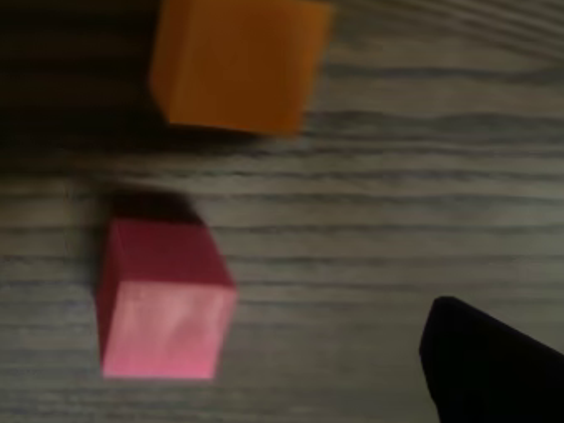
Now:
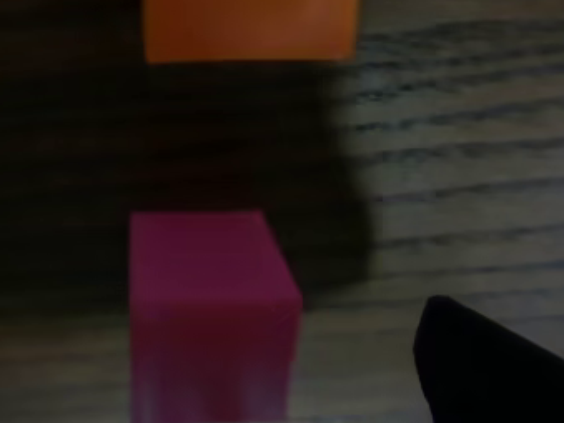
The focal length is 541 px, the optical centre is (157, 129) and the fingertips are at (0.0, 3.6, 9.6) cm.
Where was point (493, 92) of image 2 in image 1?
[375, 161]
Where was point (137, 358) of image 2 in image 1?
[113, 319]
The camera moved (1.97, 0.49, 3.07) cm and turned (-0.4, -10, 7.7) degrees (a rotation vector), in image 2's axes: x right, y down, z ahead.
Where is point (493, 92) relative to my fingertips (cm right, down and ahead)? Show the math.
In image 1: (375, 161)
Lens distortion: small
Without the rotation = (375, 161) rotated by (0.4, 10, -7.7) degrees = (496, 121)
Shift in y = 121 - 92 = 29 px
Pixels from centre = 121 - 129 = -8 px
Depth = (focal length * move down - pixels from centre * move ahead) / shift = (541 * 0.49 - (-8) * 3.07) / 29 = (265.09 - (-24.56)) / 29 = 289.65 / 29 = 10.0 cm
Right of the camera = (x - centre x) * depth / focal length = (493 - 157) * 10.0 / 541 = 6.2 cm
Down from the camera = (y - centre y) * depth / focal length = (92 - 129) * 10.0 / 541 = -0.7 cm
From the fingertips = (right, down, depth) - fingertips = (6.2, -0.7, 10.0) - (0.0, 3.6, 9.6) = (6.2, -4.3, 0.4) cm
Between the fingers? no
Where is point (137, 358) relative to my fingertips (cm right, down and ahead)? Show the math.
In image 1: (113, 319)
Lens distortion: small
Without the rotation = (113, 319) rotated by (0.4, 10, -7.7) degrees = (233, 314)
Shift in x = 233 - 137 = 96 px
Pixels from centre = 233 - 157 = 76 px
Depth = (focal length * move right - pixels from centre * move ahead) / shift = (541 * 1.97 - 76 * 3.07) / 96 = (1065.77 - 233.32) / 96 = 832.45 / 96 = 8.7 cm
Right of the camera = (x - centre x) * depth / focal length = (137 - 157) * 8.7 / 541 = -0.3 cm
Down from the camera = (y - centre y) * depth / focal length = (358 - 129) * 8.7 / 541 = 3.7 cm
From the fingertips = (right, down, depth) - fingertips = (-0.3, 3.7, 8.7) - (0.0, 3.6, 9.6) = (-0.3, 0.1, -0.9) cm
Between the fingers? yes
